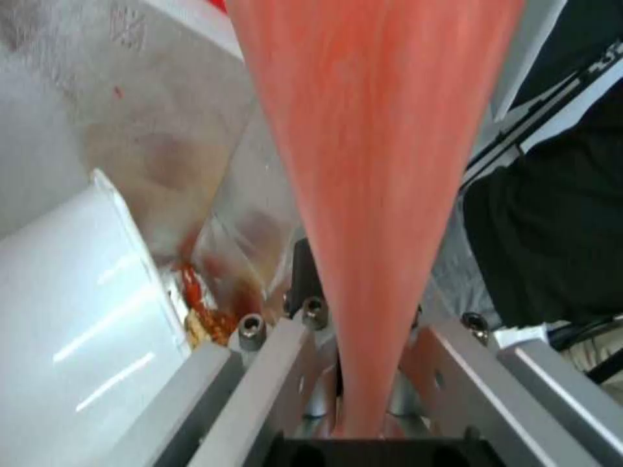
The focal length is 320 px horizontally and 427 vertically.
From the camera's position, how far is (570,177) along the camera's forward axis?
0.576 metres

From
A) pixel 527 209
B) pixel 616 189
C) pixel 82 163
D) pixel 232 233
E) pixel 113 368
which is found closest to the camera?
pixel 113 368

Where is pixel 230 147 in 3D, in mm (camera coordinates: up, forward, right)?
(61, 294, -76)

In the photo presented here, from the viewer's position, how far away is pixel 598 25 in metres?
1.112

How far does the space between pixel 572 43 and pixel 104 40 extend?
4.967ft

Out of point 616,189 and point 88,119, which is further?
point 616,189

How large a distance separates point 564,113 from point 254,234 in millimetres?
2145

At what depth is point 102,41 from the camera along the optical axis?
21.0 cm

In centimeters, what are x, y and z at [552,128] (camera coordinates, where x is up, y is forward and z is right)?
(47.1, 182.1, 142.5)

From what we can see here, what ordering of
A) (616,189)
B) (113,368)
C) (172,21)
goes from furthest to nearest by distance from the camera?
(616,189)
(172,21)
(113,368)

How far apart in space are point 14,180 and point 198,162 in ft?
0.440

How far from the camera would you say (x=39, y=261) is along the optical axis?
0.174 m

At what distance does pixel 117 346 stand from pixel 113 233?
0.051 meters

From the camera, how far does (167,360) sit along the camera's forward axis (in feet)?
0.611

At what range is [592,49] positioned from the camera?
3.885 ft

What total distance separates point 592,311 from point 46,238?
77.0 centimetres

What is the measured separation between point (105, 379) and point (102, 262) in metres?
0.050

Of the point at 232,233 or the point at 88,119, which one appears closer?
the point at 88,119

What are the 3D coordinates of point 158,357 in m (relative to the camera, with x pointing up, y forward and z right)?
(-0.055, 0.185, -0.090)

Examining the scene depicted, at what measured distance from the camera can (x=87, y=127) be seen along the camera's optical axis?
0.804 ft

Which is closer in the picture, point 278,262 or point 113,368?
point 113,368

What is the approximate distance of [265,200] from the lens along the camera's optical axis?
29.6 centimetres

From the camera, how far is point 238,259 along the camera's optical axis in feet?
1.175
